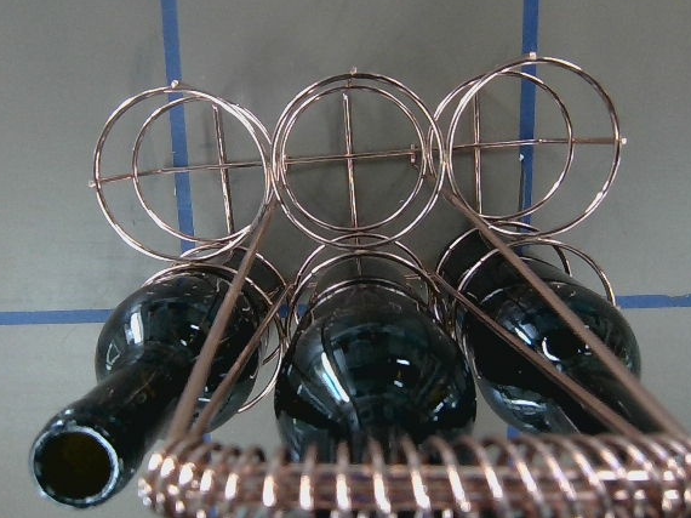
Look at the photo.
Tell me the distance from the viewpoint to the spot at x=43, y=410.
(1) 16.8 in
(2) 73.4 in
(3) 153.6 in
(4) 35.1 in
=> 1
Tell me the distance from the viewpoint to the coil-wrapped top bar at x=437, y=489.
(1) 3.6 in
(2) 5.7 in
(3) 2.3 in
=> 1
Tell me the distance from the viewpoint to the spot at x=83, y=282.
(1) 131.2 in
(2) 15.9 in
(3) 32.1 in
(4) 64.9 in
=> 2
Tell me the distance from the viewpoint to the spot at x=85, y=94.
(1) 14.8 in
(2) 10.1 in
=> 1
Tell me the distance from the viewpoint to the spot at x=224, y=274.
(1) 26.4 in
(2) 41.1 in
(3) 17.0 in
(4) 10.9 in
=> 4
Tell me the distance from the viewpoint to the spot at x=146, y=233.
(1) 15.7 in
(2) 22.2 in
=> 1
